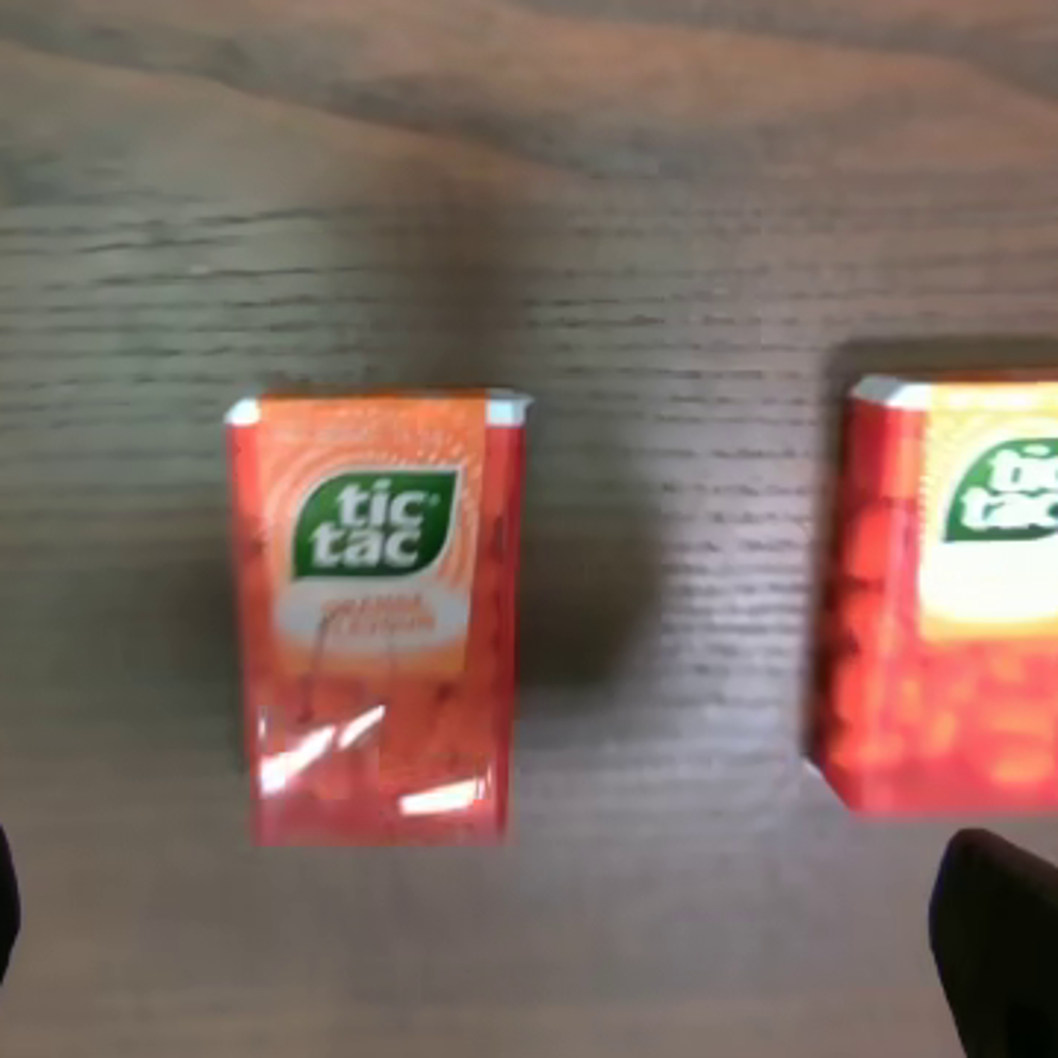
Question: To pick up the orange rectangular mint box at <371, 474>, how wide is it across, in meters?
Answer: Roughly 0.036m

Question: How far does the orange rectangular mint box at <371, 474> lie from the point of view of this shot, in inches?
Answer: Roughly 4.8in

